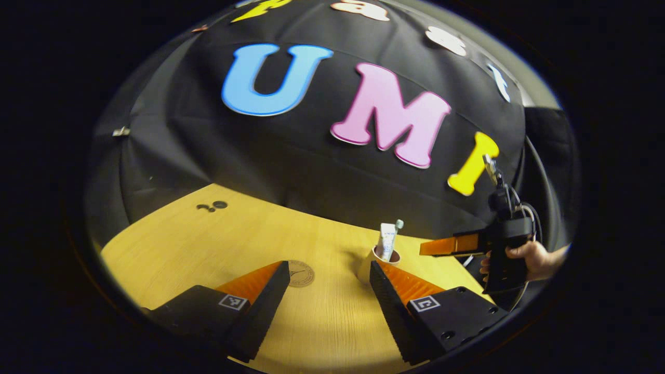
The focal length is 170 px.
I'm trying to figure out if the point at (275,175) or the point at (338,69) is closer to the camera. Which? The point at (338,69).
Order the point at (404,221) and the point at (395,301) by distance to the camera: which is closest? The point at (395,301).
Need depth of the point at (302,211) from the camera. 607 mm.
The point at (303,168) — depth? 523 mm.
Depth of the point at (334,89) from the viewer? 401 mm.
